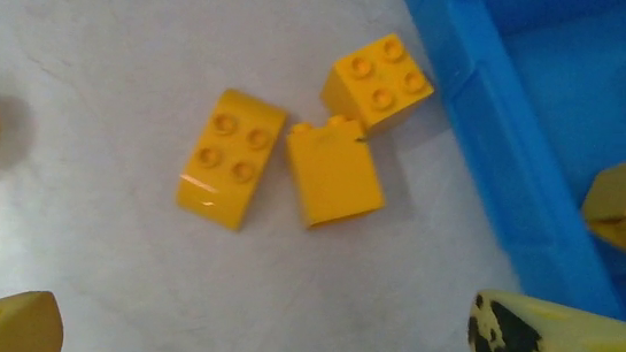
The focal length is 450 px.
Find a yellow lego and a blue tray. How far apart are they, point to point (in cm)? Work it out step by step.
Yellow lego: pixel (221, 176), depth: about 19.7 cm
Blue tray: pixel (522, 7), depth: about 19.8 cm
Difference in the image plane: about 15.2 cm
Depth difference = 19.8 - 19.7 = 0.1 cm
Distance = sqrt(difference in the image plane^2 + depth difference^2) = sqrt(15.2^2 + 0.1^2) = 15.2 cm
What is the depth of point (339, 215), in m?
0.181
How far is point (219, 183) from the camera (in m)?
0.196
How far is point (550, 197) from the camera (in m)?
0.157
